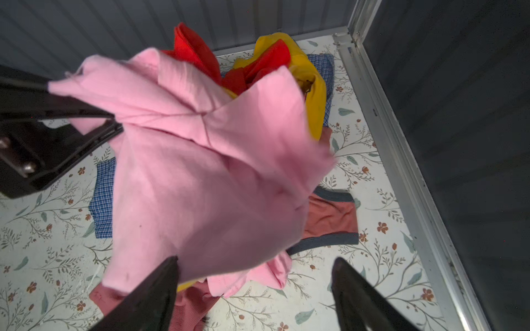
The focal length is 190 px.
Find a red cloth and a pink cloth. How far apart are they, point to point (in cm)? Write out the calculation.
Red cloth: pixel (196, 301), depth ≈ 26.2 cm
Pink cloth: pixel (271, 272), depth ≈ 26.9 cm
Gap across the image ≈ 11.2 cm
Depth gap = 26.9 - 26.2 = 0.7 cm
Total distance = √(gap across the image² + depth gap²) = √(11.2² + 0.7²) = 11.2 cm
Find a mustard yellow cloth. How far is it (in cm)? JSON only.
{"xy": [302, 69], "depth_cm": 30.6}
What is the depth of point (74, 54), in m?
0.462
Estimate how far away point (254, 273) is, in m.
0.279
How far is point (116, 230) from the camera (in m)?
0.114
